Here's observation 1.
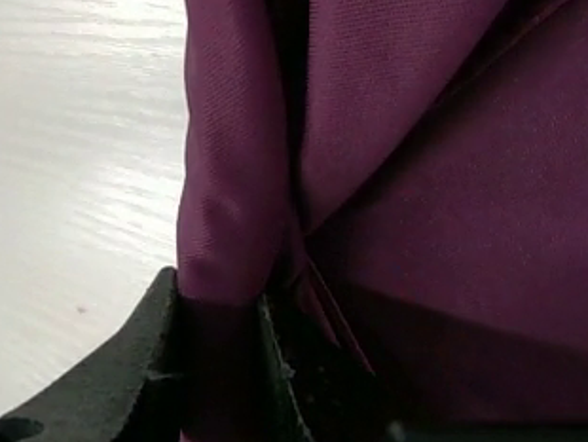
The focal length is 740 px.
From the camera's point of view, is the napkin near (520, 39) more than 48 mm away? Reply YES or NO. YES.
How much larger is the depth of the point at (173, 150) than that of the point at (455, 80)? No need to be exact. 49 mm.
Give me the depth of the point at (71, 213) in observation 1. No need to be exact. 197 mm.
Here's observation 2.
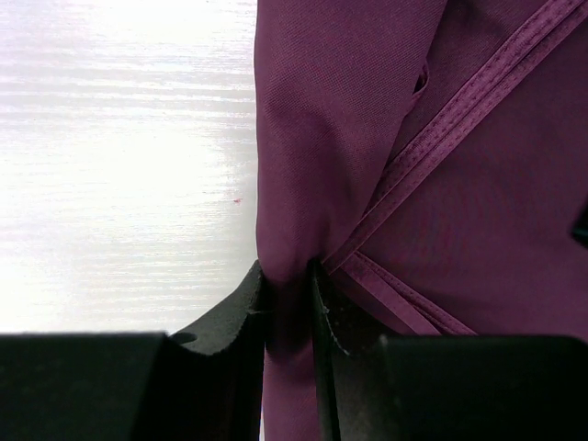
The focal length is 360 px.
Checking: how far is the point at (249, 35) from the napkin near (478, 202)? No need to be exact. 111 mm.
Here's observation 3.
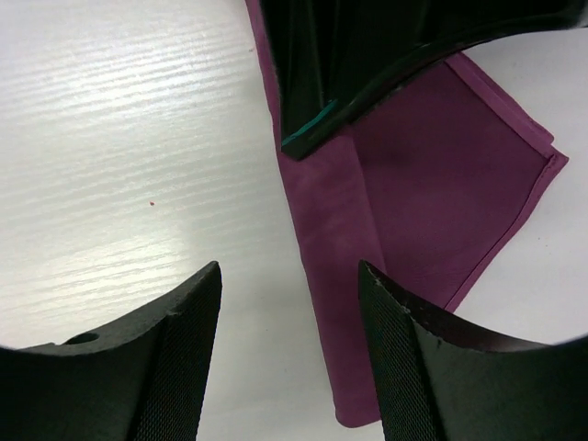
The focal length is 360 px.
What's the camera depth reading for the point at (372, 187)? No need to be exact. 205 mm.
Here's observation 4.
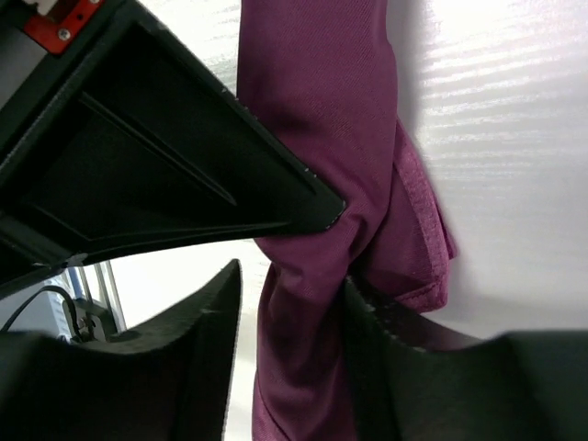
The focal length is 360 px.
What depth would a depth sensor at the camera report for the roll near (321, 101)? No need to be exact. 110 mm.
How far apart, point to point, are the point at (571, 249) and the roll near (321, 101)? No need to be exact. 86 mm.
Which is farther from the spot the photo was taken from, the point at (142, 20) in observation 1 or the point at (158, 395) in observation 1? The point at (142, 20) in observation 1.
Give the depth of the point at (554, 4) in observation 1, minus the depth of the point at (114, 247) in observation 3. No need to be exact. -89 mm.
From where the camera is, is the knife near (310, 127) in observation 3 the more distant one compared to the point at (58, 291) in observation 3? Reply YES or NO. NO.
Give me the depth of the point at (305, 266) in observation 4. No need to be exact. 117 mm.
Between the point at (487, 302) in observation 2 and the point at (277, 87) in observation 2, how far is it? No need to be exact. 132 mm.
